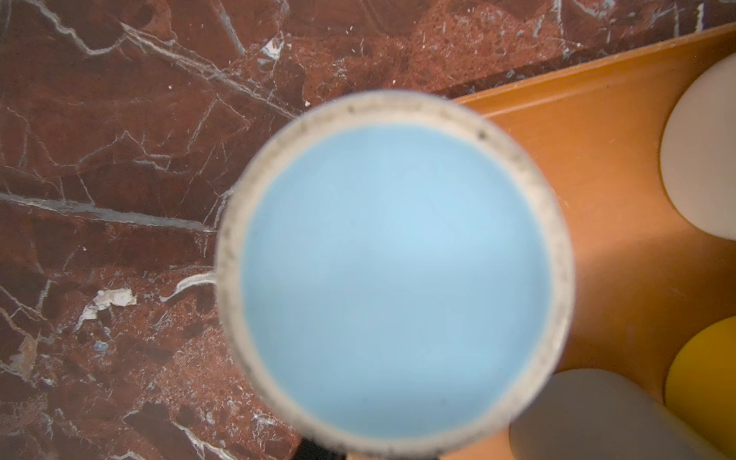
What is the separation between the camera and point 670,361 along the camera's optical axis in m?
0.138

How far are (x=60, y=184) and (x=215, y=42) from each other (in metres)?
0.137

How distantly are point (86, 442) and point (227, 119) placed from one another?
9.91 inches

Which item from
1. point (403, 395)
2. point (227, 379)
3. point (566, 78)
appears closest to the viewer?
point (403, 395)

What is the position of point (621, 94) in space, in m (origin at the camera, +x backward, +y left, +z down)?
(-0.125, -0.123, -0.061)

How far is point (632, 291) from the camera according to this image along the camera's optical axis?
0.446 ft

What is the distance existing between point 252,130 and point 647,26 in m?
0.205

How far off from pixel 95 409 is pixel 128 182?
0.531 ft

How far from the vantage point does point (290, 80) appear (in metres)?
0.144

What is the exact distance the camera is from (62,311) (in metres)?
0.181

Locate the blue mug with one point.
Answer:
[394, 274]

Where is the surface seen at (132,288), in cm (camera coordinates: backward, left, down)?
(-17.2, 15.7, 3.7)

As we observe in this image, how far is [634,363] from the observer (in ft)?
0.461

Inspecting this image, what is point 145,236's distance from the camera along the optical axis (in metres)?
0.166

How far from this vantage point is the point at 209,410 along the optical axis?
0.179 m

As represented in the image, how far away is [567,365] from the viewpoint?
0.145m

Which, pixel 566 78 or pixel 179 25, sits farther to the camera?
pixel 179 25

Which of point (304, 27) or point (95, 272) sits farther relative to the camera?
point (95, 272)
